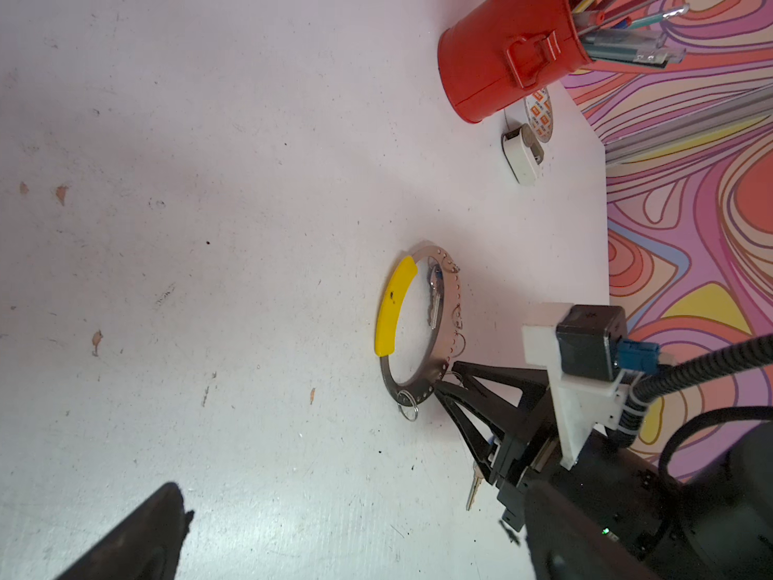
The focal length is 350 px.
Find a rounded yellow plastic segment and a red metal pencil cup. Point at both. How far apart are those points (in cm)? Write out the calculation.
Rounded yellow plastic segment: pixel (398, 287), depth ≈ 28.4 cm
Red metal pencil cup: pixel (512, 46), depth ≈ 30.2 cm
Gap in the image plane ≈ 22.0 cm
Depth gap = 30.2 − 28.4 = 1.8 cm
Straight-line distance = √(gap in the image plane² + depth gap²) = √(22.0² + 1.8²) = 22.1 cm
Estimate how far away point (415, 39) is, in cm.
33.1
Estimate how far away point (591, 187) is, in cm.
64.6
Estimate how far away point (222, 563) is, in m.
0.191
